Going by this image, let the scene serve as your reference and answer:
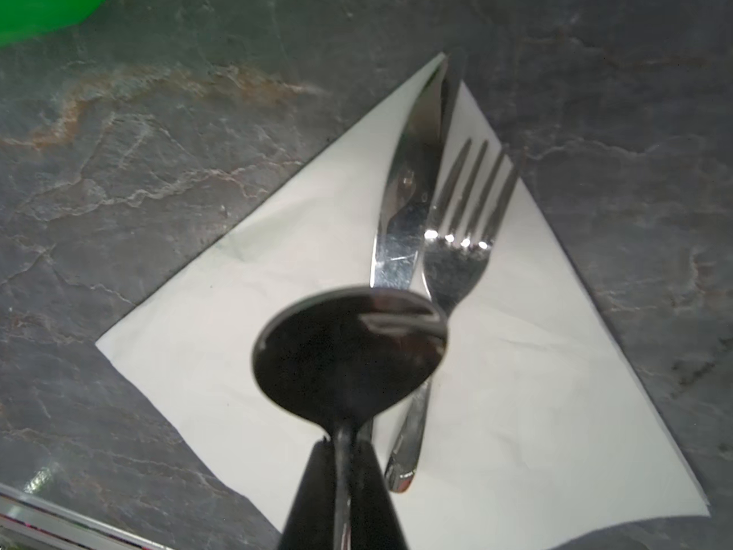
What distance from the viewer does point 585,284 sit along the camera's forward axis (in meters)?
0.139

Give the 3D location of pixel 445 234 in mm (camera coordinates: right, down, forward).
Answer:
(26, -14, 134)

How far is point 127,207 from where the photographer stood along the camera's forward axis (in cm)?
14.9

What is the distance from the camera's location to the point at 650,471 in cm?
17.3

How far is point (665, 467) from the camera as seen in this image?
0.171m

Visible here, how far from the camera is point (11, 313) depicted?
0.188 metres

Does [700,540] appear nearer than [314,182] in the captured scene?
No

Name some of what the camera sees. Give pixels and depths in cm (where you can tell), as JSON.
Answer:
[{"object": "knife", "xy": [408, 198], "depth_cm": 12.9}, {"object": "paper napkin", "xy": [527, 388], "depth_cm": 16.1}, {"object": "spoon", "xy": [348, 352]}]

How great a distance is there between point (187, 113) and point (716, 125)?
162 millimetres

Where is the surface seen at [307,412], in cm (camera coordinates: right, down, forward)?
(-1.5, 3.1, 9.5)

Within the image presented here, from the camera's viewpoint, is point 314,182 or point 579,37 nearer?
point 579,37

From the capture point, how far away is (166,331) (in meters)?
0.172

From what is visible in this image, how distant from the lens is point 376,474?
84 millimetres

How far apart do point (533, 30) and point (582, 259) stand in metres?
0.070

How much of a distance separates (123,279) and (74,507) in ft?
0.677

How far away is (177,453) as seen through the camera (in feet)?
0.722

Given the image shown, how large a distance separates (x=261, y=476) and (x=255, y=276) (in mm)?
121

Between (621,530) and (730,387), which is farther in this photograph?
(621,530)
